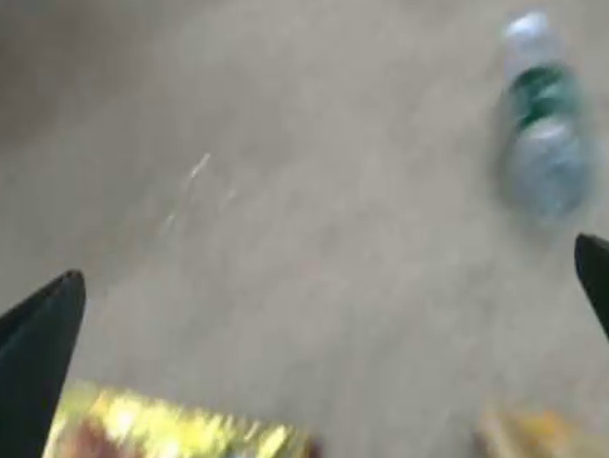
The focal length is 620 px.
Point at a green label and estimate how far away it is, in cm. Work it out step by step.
Pixel: (540, 93)
Edge pixels: (535, 68), (548, 115)
Span in pixels = √((548 - 535)² + (115 - 68)²) = 49 px
Actual span ≈ 3.5 cm
Depth = focal length · actual span / span in pixels = 620 · 3.5 / 49 = 44.3 cm
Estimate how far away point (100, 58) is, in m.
0.527
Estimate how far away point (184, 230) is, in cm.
42.4
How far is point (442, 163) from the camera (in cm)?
47.6
